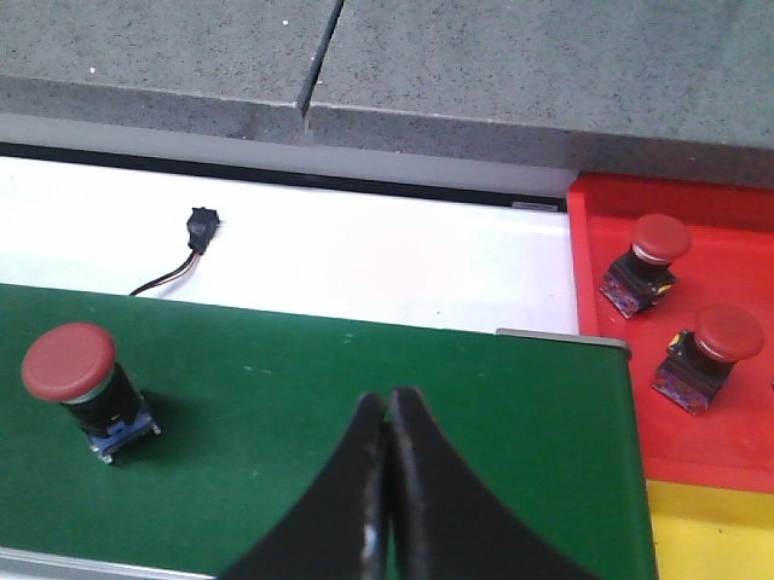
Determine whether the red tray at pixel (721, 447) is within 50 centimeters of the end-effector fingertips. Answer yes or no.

yes

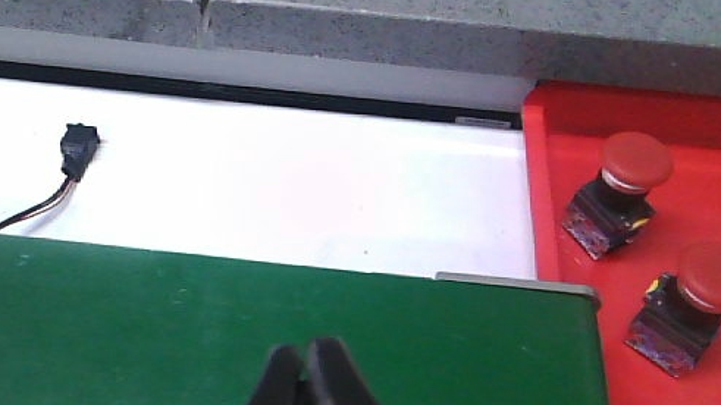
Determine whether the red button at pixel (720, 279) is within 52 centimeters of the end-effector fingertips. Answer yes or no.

yes

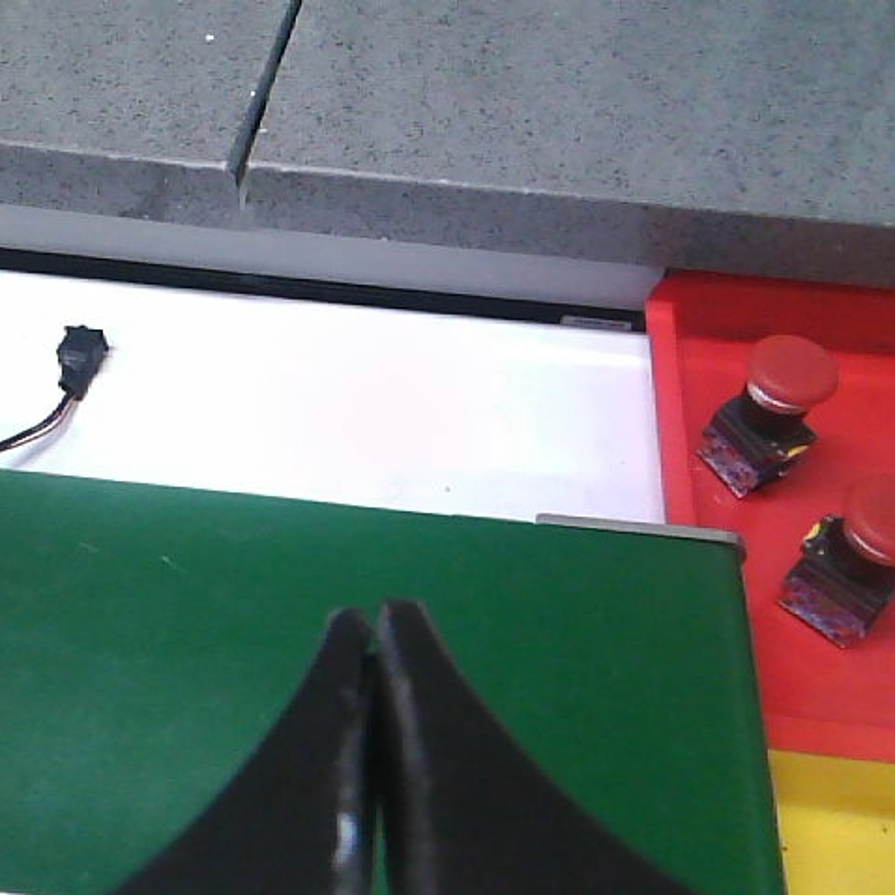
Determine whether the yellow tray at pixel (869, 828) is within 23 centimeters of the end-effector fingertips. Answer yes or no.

no

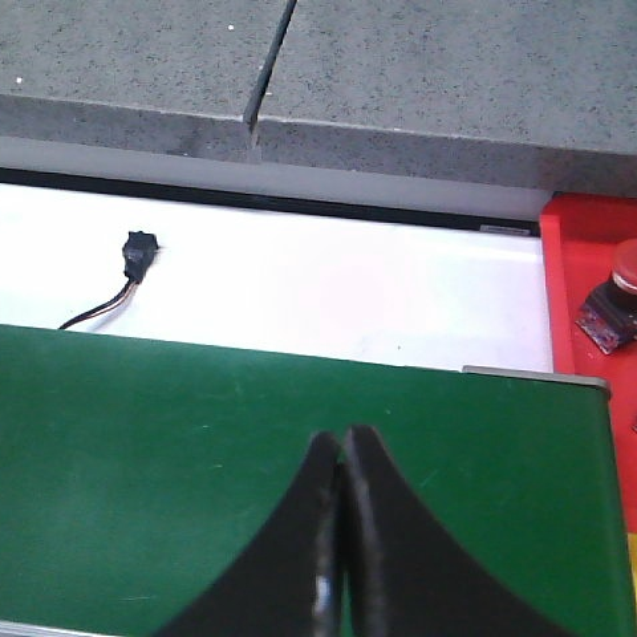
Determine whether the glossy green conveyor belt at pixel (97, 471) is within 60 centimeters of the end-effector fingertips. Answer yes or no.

yes

